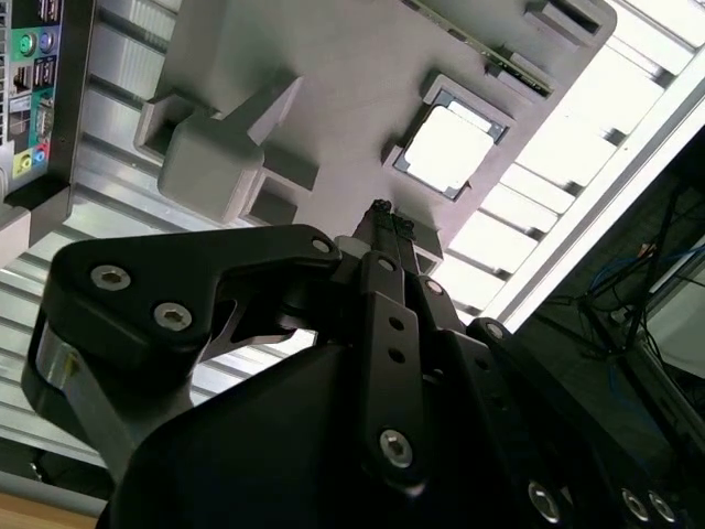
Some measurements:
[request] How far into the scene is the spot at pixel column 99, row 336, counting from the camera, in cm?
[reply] 6.8 cm.
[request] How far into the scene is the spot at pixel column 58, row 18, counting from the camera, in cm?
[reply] 23.5 cm.
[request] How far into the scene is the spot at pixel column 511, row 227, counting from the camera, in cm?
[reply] 31.5 cm.
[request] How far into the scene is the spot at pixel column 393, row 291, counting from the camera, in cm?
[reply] 10.9 cm.
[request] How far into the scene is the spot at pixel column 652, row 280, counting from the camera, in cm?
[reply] 103.8 cm.
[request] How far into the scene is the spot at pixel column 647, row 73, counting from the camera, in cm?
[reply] 25.7 cm.
